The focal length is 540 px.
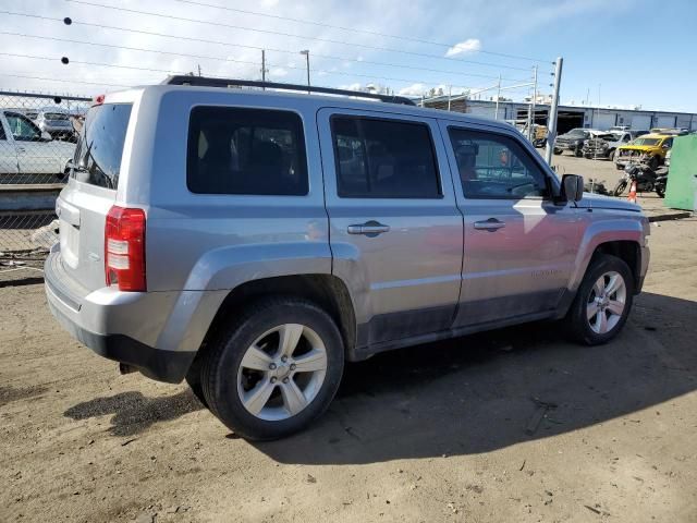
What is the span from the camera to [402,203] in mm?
3461

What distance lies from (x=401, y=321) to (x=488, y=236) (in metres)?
0.90

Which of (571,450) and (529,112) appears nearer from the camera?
(571,450)

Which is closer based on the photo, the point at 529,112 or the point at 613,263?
the point at 613,263

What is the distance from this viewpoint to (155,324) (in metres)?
2.67

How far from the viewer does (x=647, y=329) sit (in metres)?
5.27

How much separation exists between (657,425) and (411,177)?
2246mm

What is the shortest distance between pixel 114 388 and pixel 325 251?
1.85m

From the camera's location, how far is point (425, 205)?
3.55m

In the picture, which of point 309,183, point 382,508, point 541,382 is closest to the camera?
point 382,508

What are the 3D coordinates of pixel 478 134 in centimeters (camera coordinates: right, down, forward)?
(97, -94, 400)

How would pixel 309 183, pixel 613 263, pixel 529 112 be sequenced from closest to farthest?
pixel 309 183 → pixel 613 263 → pixel 529 112

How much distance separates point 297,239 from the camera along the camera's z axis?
298 centimetres

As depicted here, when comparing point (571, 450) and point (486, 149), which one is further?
point (486, 149)

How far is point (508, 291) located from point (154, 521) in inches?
110

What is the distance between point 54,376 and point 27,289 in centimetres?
250

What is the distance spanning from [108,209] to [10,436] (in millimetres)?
1518

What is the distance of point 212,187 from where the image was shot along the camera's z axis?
2.79m

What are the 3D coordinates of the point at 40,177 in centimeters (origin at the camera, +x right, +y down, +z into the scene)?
(-621, -170, 1087)

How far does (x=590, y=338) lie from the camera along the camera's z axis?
4.73 m

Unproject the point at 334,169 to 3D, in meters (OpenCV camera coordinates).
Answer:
(-0.08, -0.55, 3.19)

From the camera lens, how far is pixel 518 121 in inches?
710

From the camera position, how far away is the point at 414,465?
292 centimetres
